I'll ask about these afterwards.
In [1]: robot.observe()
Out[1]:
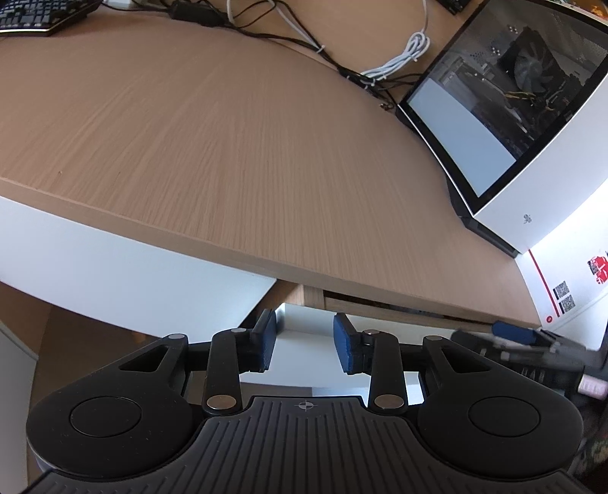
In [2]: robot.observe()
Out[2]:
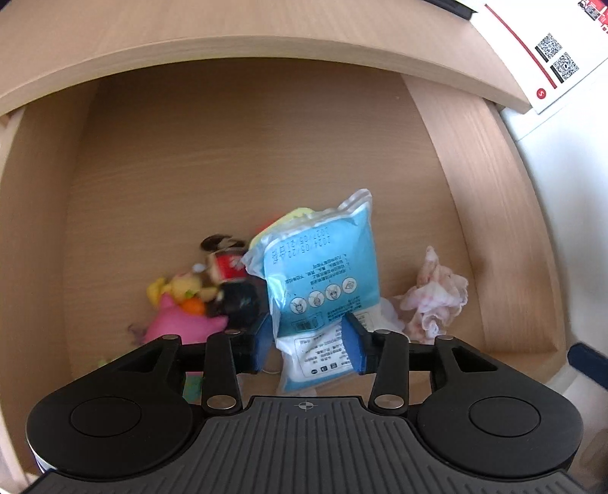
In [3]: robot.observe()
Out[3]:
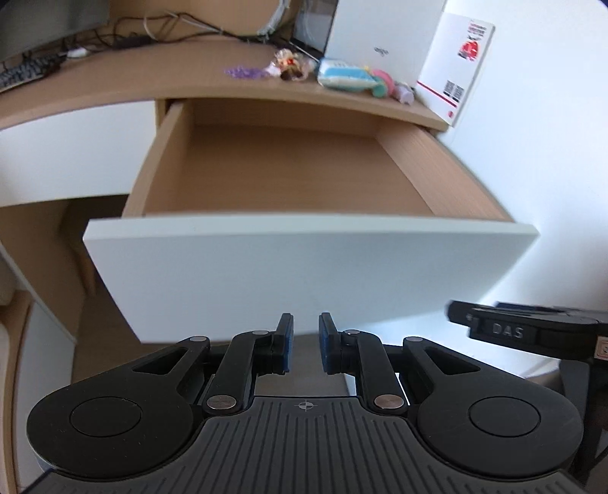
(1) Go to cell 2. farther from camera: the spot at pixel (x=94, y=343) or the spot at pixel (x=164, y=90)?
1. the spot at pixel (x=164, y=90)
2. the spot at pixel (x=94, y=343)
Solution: 1
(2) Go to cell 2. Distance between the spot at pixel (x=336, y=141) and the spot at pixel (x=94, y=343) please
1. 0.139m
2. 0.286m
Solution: 2
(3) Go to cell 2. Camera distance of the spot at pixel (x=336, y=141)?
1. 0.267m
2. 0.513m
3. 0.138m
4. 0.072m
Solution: 1
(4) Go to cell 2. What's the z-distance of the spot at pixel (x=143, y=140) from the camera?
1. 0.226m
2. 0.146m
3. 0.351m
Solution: 1
